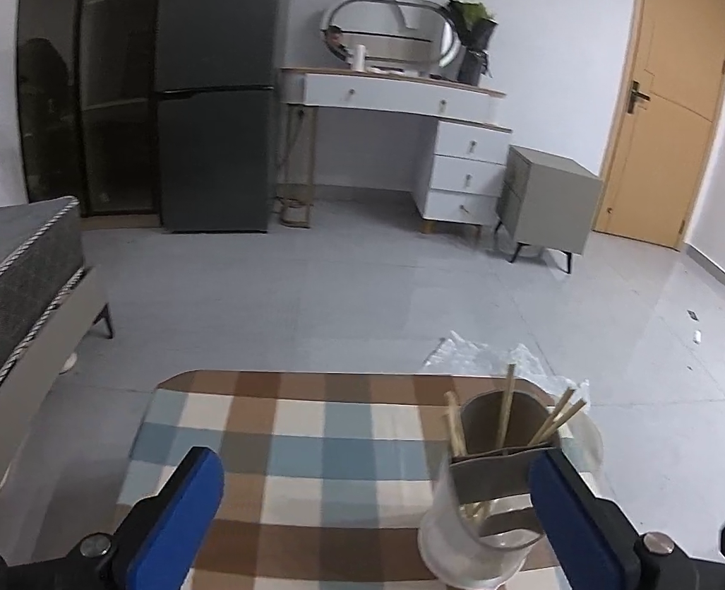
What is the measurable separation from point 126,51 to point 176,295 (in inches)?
43.74

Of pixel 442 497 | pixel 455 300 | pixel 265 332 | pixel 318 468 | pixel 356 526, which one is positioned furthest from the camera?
pixel 455 300

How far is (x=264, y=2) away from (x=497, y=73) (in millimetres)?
1217

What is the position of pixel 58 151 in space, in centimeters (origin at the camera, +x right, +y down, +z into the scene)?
(-143.6, -72.5, 162.5)

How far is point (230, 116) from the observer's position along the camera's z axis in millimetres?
1577

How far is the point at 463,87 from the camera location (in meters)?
1.641

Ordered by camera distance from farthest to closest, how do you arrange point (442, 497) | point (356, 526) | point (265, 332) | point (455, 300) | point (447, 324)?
1. point (455, 300)
2. point (447, 324)
3. point (265, 332)
4. point (356, 526)
5. point (442, 497)

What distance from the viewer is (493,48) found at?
74.69 inches

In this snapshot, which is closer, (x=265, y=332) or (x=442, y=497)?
(x=442, y=497)

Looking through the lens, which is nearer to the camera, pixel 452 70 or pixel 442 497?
pixel 442 497

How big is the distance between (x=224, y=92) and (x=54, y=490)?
57.45 inches

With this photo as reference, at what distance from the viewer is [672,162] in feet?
7.303

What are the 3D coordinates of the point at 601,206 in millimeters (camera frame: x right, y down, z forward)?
(1477, -585, 2387)

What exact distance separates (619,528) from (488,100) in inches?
74.53

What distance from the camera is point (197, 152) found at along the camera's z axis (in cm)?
163.2

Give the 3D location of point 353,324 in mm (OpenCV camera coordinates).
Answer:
(-28, 91, 1334)

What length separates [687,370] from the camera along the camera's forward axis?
4.205 ft

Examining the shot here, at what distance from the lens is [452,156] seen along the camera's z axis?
70.50 inches

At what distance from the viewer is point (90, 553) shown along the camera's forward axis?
6.2 cm

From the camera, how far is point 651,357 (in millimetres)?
1338

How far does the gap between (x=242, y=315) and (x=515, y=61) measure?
6.012 ft

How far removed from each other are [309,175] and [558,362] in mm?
1465

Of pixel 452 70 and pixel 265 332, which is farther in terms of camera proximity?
pixel 452 70
